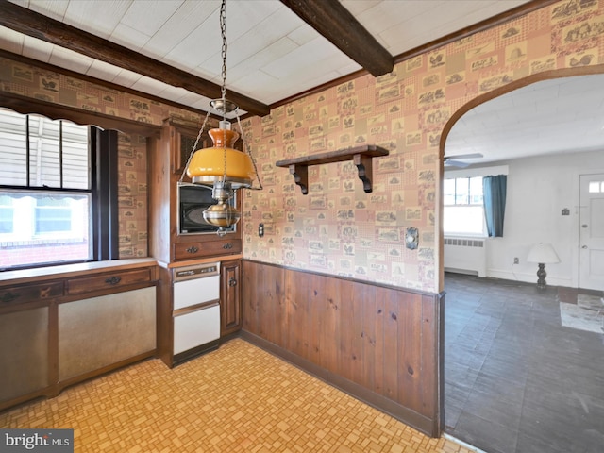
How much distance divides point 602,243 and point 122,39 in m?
7.01

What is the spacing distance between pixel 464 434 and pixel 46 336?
2.99 meters

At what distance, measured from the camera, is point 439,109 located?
5.61 ft

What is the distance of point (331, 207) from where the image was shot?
2.29m

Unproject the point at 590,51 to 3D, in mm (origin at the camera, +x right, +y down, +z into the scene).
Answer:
(1339, -813, 1284)

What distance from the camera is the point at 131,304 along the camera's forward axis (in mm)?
2469

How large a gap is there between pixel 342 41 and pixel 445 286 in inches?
196

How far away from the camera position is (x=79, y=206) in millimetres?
2498

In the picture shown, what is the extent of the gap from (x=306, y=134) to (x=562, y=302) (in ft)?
15.5

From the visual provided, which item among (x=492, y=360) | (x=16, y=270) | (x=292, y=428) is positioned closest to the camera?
(x=292, y=428)

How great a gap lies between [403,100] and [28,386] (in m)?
3.32

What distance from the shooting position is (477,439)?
1.71 m

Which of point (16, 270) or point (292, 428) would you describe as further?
point (16, 270)

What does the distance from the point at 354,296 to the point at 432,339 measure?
594mm

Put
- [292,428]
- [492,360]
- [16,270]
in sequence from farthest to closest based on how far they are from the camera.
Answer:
[492,360]
[16,270]
[292,428]

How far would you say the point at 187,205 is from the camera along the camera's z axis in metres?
2.58

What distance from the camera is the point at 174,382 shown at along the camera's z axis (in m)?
2.27

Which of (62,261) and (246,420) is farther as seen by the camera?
(62,261)

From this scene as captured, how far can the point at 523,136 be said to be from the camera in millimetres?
3762

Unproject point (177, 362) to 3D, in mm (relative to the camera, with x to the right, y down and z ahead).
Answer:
(-1129, 1241, 2516)

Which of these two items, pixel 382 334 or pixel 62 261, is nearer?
pixel 382 334

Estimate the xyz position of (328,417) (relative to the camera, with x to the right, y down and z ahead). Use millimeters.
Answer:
(185, 1314, 1901)

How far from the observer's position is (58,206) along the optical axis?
94.3 inches
